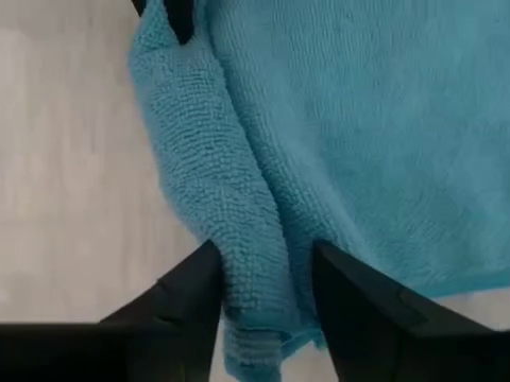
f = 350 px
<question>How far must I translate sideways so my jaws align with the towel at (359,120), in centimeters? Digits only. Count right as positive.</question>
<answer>3.6</answer>
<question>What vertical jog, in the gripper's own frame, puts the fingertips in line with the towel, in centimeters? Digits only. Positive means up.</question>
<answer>3.5</answer>
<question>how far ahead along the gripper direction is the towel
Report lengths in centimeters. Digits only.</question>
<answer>3.7</answer>
